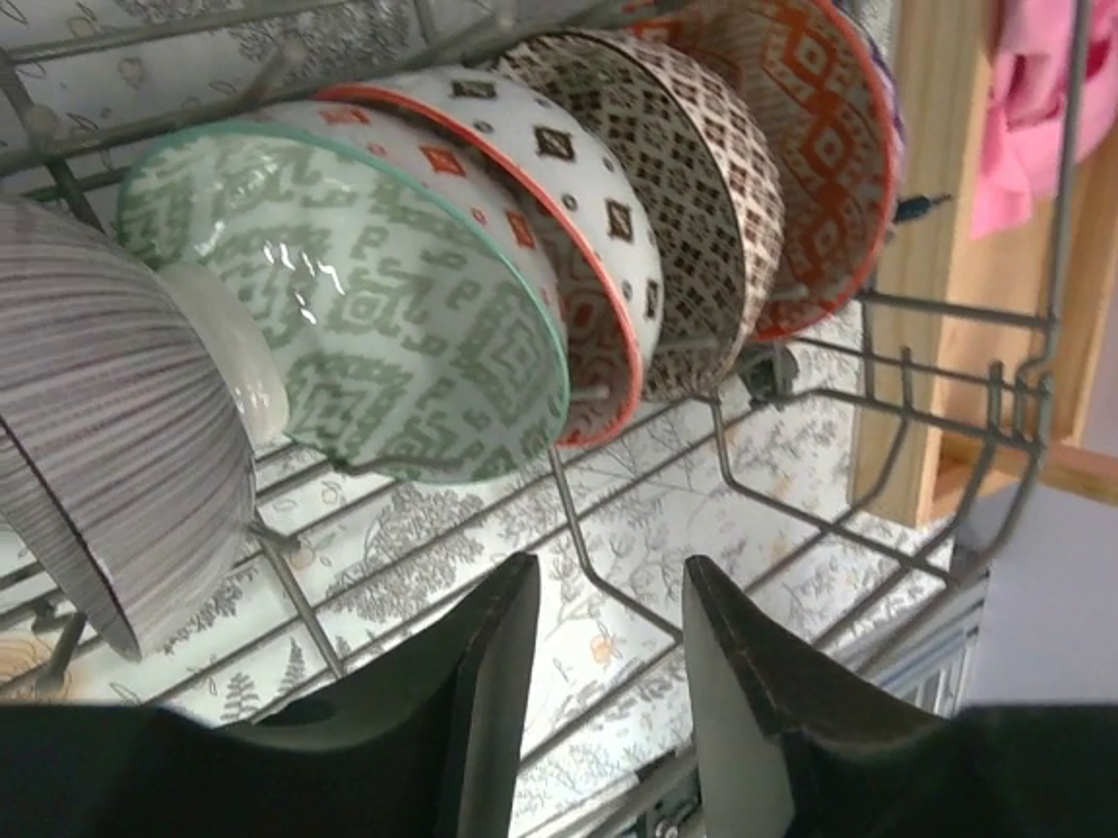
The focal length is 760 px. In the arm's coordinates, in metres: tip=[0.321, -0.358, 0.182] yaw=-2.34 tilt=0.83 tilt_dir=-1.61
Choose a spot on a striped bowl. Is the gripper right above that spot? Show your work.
Striped bowl: pixel (127, 460)
Going straight down, the gripper lands at: (360, 424)
Gap right in the image ≈ -0.071 m
Gap up in the image ≈ 0.024 m (measured parallel to the ground, though from here the point appears below the landing spot)
Image right, in the arm's axes = (cos(yaw), sin(yaw)) = (cos(-2.34), sin(-2.34)) = (-0.696, -0.718)
Image up, in the arm's axes = (-sin(yaw), cos(yaw)) = (0.718, -0.696)
Move = gap right × image right + gap up × image up = -0.071 × (-0.696, -0.718) + 0.024 × (0.718, -0.696) = (0.067, 0.034) m
Goal = tip + move = (0.321, -0.358) + (0.067, 0.034) = (0.388, -0.324) m
Length of the move = √(0.067² + 0.034²) = 0.075 m
Lined up (within 0.02 m)? 0.075 ≥ 0.02, so no
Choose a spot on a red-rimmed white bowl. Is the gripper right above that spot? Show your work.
Red-rimmed white bowl: pixel (589, 218)
Going straight down, the gripper lands at: (360, 424)
Gap right in the image ≈ 0.025 m
Gap up in the image ≈ 0.065 m
Image right, in the arm's axes = (cos(yaw), sin(yaw)) = (cos(-2.34), sin(-2.34)) = (-0.696, -0.718)
Image up, in the arm's axes = (-sin(yaw), cos(yaw)) = (0.718, -0.696)
Move = gap right × image right + gap up × image up = 0.025 × (-0.696, -0.718) + 0.065 × (0.718, -0.696) = (0.029, -0.063) m
Goal = tip + move = (0.321, -0.358) + (0.029, -0.063) = (0.350, -0.421) m
Length of the move = √(0.029² + (-0.063)²) = 0.069 m
Lined up (within 0.02 m)? 0.069 ≥ 0.02, so no
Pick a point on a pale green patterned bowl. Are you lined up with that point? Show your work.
Pale green patterned bowl: pixel (412, 330)
Going straight down, the gripper lands at: (360, 424)
Gap right in the image ≈ 0.021 m
Gap up in the image ≈ 0.027 m
Image right, in the arm's axes = (cos(yaw), sin(yaw)) = (cos(-2.34), sin(-2.34)) = (-0.696, -0.718)
Image up, in the arm's axes = (-sin(yaw), cos(yaw)) = (0.718, -0.696)
Move = gap right × image right + gap up × image up = 0.021 × (-0.696, -0.718) + 0.027 × (0.718, -0.696) = (0.005, -0.034) m
Goal = tip + move = (0.321, -0.358) + (0.005, -0.034) = (0.326, -0.392) m
Length of the move = √(0.005² + (-0.034)²) = 0.034 m
Lined up (within 0.02 m)? 0.034 ≥ 0.02, so no
